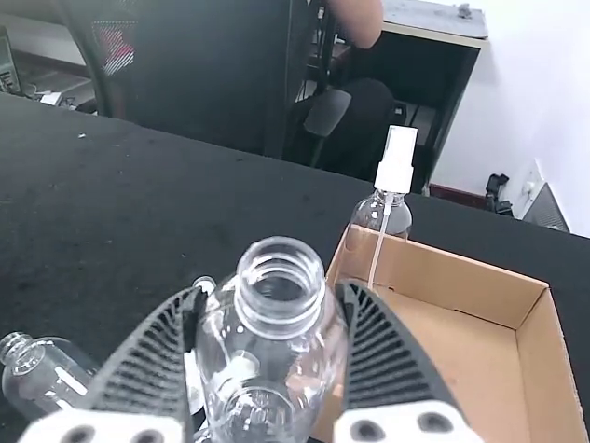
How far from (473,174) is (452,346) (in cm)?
107.1

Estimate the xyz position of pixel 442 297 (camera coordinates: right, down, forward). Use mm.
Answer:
(114, 58, 331)

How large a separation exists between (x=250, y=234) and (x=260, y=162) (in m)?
0.115

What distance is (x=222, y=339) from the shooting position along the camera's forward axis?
0.111 meters

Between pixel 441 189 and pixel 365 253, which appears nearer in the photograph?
pixel 365 253

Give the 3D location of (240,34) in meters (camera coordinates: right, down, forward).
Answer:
(-0.078, -0.264, 0.598)

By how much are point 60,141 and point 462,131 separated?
3.539 feet

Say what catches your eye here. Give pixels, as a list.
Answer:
- open bottle (275, 277)

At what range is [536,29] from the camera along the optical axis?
3.340ft

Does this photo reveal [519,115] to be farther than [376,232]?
Yes

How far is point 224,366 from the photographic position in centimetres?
11.2

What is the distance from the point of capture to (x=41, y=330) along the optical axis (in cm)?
27.5

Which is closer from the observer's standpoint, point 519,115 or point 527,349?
point 527,349

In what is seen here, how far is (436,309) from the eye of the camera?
333mm

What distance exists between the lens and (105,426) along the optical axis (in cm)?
7.4

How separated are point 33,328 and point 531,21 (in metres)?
1.181

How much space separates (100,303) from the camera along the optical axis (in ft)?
0.967

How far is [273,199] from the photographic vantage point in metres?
0.408
